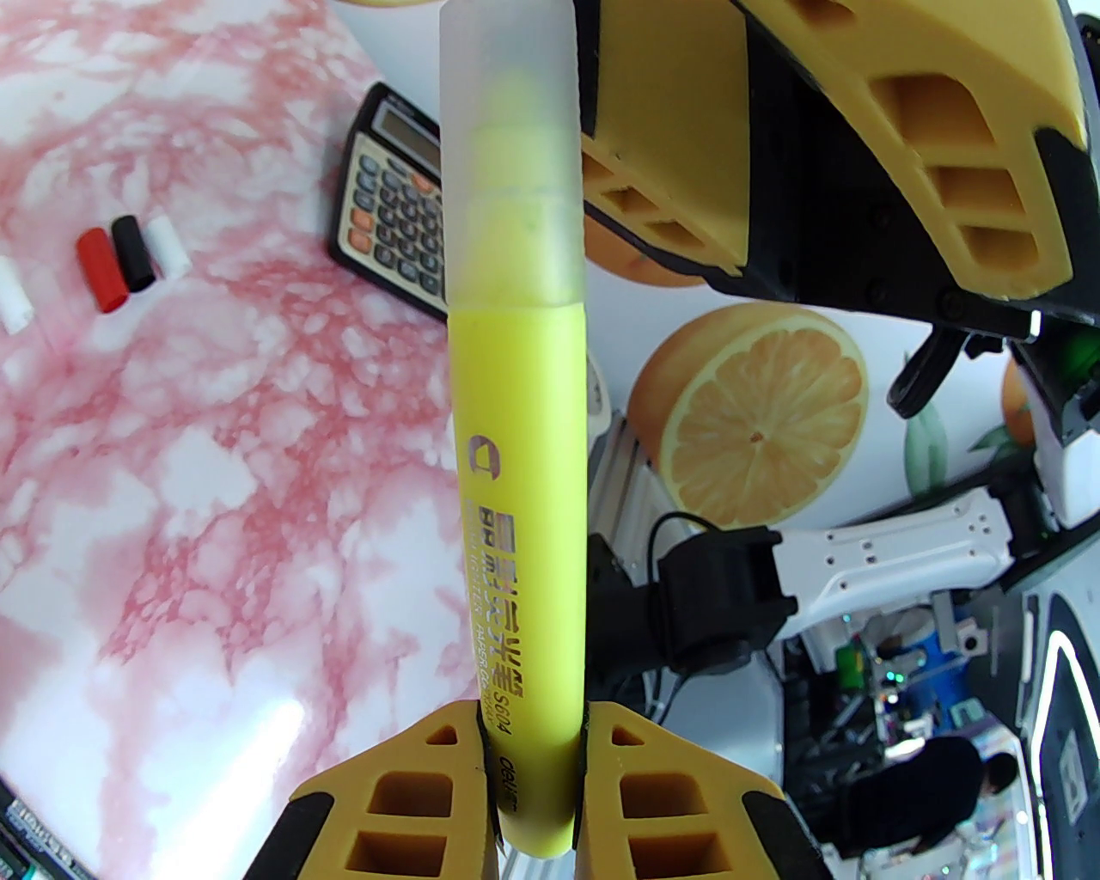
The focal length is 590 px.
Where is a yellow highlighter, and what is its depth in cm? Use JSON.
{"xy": [513, 209], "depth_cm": 5.1}
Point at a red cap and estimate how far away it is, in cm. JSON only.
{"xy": [97, 258], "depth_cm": 18.1}
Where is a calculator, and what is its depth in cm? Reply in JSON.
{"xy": [388, 212], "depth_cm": 37.3}
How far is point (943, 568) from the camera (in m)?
0.301
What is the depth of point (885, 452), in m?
0.593
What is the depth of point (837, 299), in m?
0.102
